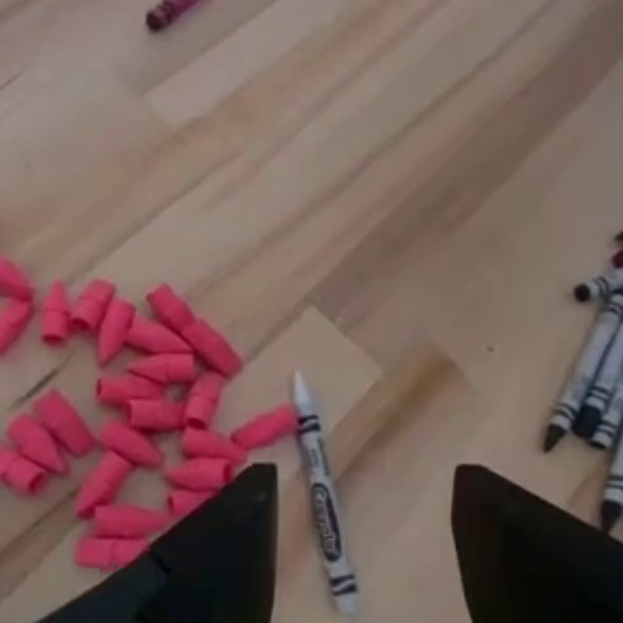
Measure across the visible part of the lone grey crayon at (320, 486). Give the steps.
Physical size ~ 9.3 cm
Edges: (295, 374), (349, 613)
Size in the image = sqrt((349 - 295)**2 + (613 - 374)**2) = 245 px
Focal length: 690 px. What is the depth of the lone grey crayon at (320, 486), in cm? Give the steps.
Distance from the camera = focal length * physical size / size in the image = 690 * 9.3 / 245 = 26.2 cm
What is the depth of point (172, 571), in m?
0.07
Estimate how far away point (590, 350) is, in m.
0.31
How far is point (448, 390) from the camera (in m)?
0.29
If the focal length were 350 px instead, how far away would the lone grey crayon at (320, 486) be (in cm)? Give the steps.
Distance from the camera = focal length * physical size / size in the image = 350 * 9.3 / 245 = 13.3 cm
